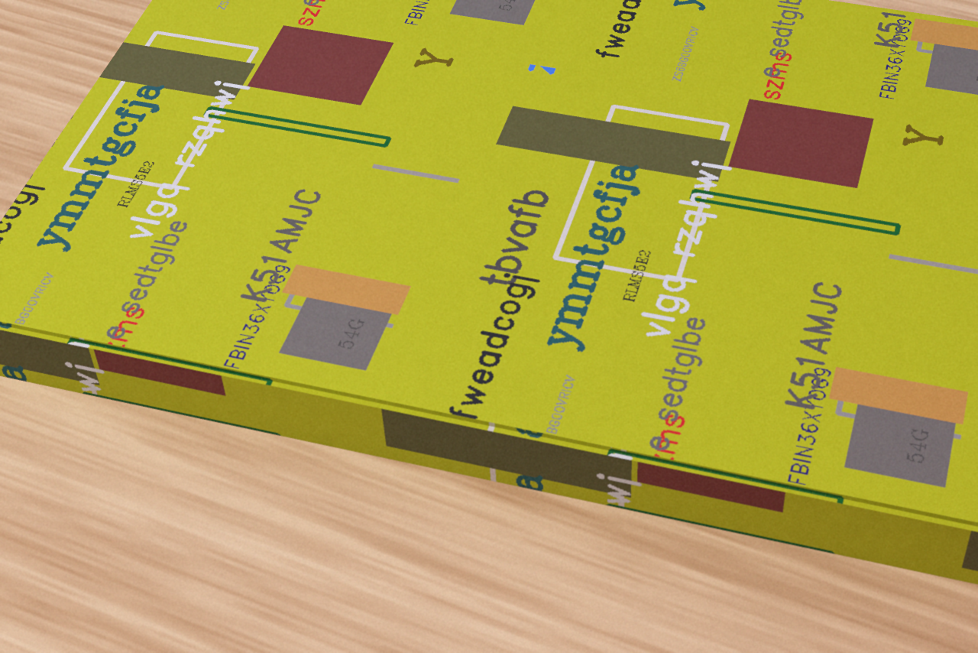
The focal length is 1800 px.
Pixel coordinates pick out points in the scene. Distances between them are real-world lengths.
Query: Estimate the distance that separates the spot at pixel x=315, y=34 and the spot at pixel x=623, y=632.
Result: Approx. 0.146m.
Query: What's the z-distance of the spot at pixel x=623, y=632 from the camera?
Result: Approx. 0.281m.
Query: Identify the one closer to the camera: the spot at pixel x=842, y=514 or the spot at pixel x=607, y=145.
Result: The spot at pixel x=842, y=514.
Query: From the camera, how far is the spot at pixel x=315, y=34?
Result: Approx. 0.364m.
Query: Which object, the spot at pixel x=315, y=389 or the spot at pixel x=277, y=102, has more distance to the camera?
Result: The spot at pixel x=277, y=102.
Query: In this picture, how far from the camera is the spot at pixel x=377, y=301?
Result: Approx. 0.312m.
